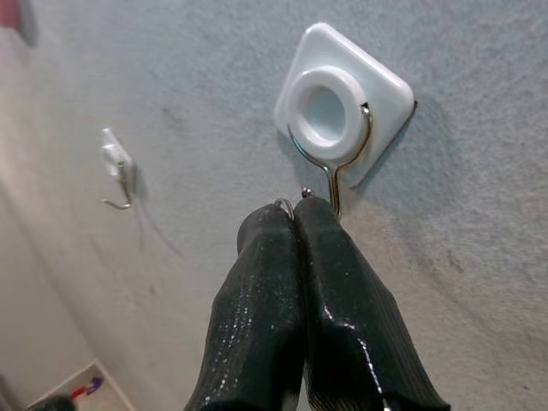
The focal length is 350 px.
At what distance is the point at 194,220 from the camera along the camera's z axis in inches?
8.94

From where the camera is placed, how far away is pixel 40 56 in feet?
1.06

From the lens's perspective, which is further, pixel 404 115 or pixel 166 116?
pixel 166 116

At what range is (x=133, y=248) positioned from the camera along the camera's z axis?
1.160 ft

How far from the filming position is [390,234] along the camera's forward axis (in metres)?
0.12

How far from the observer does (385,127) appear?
10.2 cm

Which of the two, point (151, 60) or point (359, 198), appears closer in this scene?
point (359, 198)

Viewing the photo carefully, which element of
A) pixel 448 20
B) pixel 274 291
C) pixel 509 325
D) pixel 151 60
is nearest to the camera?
pixel 274 291

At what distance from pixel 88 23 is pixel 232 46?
144 mm

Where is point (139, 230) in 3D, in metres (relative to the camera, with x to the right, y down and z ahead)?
(-0.120, 0.026, 0.315)

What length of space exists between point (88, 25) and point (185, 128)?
4.31 inches

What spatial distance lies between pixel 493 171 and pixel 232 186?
119 mm

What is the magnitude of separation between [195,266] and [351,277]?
20.9cm

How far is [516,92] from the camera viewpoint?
3.11 inches

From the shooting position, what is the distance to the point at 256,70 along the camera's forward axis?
13.5 cm

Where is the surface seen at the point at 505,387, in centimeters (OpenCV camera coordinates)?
(7.7, 6.1, 11.3)

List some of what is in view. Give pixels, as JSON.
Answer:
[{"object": "key ring", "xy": [284, 205]}]

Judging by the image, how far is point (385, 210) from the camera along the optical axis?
0.389ft
